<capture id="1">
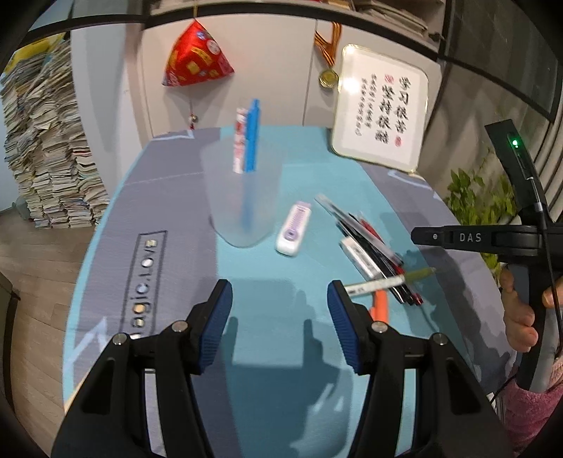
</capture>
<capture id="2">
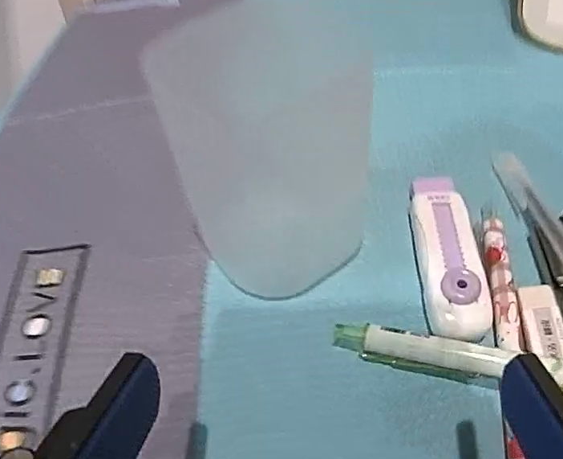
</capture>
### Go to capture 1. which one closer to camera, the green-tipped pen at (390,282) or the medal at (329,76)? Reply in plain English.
For the green-tipped pen at (390,282) versus the medal at (329,76), closer to the camera is the green-tipped pen.

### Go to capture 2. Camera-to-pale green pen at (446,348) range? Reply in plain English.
The camera is separated from the pale green pen at (446,348) by 16.9 cm.

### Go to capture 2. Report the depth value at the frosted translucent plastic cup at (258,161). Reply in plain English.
From the lens, the frosted translucent plastic cup at (258,161) is about 14.5 cm away.

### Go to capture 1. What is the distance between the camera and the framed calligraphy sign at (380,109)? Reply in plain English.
The range from the camera to the framed calligraphy sign at (380,109) is 34.2 cm.

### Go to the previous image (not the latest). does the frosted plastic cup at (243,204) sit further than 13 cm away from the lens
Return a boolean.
true

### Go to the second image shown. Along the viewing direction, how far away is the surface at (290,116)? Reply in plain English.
The z-distance from the camera to the surface at (290,116) is 13.3 cm.

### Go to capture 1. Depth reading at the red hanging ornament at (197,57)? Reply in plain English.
The red hanging ornament at (197,57) appears at a camera distance of 35.1 cm.

